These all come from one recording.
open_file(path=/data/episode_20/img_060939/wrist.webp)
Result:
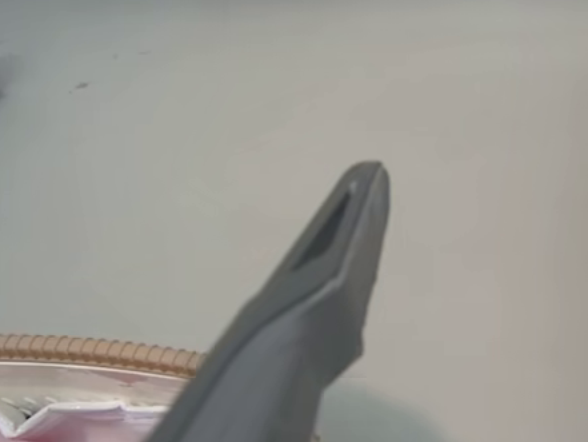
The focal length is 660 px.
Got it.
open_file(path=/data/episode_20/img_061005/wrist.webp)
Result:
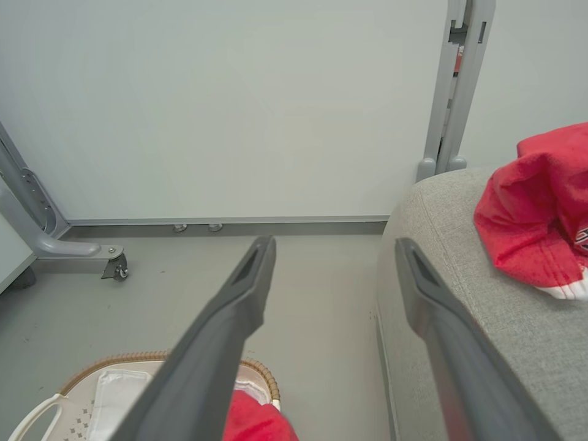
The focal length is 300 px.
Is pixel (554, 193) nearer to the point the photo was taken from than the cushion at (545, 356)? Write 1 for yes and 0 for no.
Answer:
0
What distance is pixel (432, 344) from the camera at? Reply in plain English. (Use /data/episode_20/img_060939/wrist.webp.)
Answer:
The distance from the camera to pixel (432, 344) comes out to 0.439 m.
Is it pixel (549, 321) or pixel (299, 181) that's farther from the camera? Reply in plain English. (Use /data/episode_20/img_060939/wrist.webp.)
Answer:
Comparing pixel (299, 181) and pixel (549, 321), the more distant object is pixel (299, 181).
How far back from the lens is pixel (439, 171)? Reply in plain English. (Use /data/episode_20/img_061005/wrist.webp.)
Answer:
In camera coordinates, pixel (439, 171) has a depth of 0.662 m.
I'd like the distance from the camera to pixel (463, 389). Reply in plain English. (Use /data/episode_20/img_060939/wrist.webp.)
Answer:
Along the camera's viewing axis, pixel (463, 389) is 0.417 m out.
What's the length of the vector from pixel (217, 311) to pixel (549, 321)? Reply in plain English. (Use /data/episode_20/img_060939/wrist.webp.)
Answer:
Pixel (217, 311) and pixel (549, 321) sit about 0.232 m from each other.
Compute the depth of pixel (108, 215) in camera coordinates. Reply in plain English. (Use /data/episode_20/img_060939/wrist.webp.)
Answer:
The z-distance from the camera to pixel (108, 215) is 0.589 m.
